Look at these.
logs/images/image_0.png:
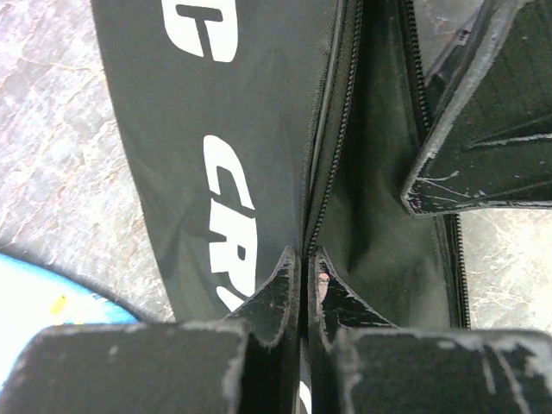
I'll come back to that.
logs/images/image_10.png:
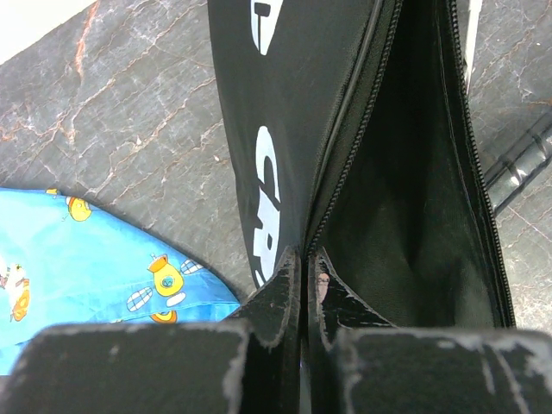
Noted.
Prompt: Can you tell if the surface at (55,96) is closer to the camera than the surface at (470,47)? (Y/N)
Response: N

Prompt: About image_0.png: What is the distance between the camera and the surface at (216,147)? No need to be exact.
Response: 21 centimeters

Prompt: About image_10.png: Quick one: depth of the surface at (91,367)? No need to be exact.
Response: 3 centimeters

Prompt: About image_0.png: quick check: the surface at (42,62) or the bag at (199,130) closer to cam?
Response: the bag at (199,130)

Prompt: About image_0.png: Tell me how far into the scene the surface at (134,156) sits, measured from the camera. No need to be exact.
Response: 28 centimeters

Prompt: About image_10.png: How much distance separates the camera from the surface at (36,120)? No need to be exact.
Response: 39 centimeters

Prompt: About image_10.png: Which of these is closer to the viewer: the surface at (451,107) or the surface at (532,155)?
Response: the surface at (451,107)

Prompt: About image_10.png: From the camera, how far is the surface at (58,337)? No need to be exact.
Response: 4 centimeters

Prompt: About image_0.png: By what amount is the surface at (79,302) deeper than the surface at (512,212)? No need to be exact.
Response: 9 centimeters

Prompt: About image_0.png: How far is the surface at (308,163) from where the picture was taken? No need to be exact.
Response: 13 centimeters

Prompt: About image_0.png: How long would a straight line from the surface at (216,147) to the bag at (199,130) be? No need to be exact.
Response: 2 centimeters

